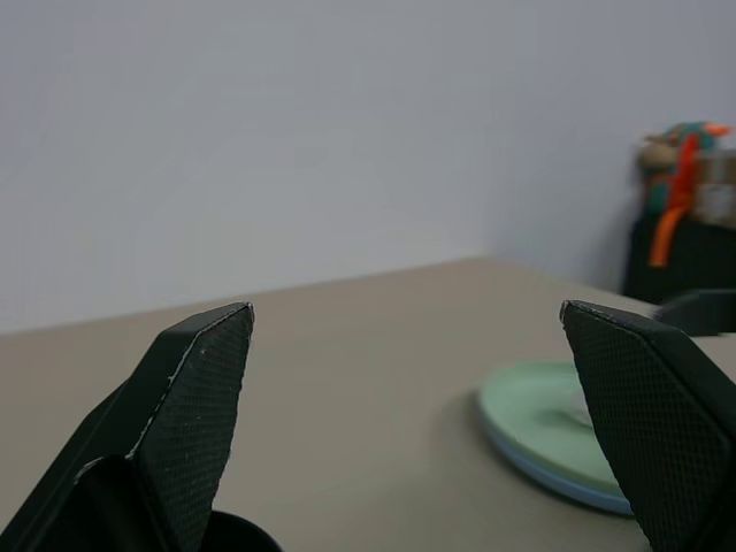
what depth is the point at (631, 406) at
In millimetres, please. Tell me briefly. Estimated at 77 millimeters.
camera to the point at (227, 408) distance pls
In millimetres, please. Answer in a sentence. I'd estimate 86 millimeters.
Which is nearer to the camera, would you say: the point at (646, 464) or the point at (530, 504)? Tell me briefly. Looks like the point at (646, 464).
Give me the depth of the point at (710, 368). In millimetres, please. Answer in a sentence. It's about 67 millimeters away.
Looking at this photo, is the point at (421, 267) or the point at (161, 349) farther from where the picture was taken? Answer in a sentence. My answer is the point at (421, 267).
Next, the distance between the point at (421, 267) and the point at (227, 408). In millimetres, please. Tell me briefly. About 802 millimeters, straight-line.
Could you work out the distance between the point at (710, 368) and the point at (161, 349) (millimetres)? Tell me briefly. roughly 85 millimeters
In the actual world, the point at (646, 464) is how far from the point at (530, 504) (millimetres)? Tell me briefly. Roughly 265 millimeters in a straight line.
